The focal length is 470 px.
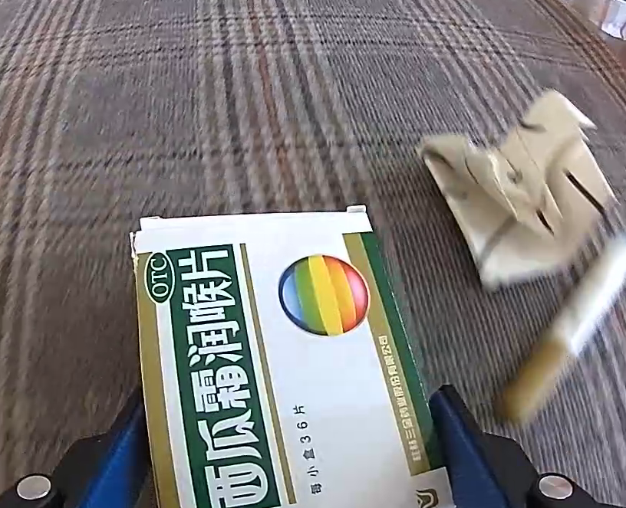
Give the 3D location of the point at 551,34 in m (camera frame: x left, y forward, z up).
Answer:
(-0.170, 0.280, 0.158)

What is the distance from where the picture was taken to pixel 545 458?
0.416 feet

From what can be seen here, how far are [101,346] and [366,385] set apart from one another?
81 mm

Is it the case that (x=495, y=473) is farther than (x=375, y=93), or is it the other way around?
(x=375, y=93)

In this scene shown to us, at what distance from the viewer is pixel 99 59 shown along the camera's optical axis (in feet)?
0.680

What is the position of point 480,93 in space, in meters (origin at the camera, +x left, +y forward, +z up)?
(-0.086, 0.221, 0.083)

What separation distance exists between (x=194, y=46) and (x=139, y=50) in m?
0.029

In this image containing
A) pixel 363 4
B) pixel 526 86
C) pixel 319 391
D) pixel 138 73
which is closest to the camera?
pixel 319 391

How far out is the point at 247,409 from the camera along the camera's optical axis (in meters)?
0.099

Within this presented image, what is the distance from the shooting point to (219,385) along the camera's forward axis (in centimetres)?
10.0

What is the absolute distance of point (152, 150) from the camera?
0.176 metres

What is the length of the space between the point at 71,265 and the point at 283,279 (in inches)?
3.12

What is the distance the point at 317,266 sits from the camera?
0.122m

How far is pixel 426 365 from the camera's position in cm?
14.1

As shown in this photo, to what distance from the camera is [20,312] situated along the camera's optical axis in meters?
0.134

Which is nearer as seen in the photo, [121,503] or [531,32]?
[121,503]

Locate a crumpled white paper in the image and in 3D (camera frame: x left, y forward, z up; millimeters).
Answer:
(519, 186), at (-75, 158, 25)

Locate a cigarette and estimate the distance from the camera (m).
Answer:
(573, 332), 0.141 m

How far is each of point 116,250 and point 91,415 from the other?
2.23 inches
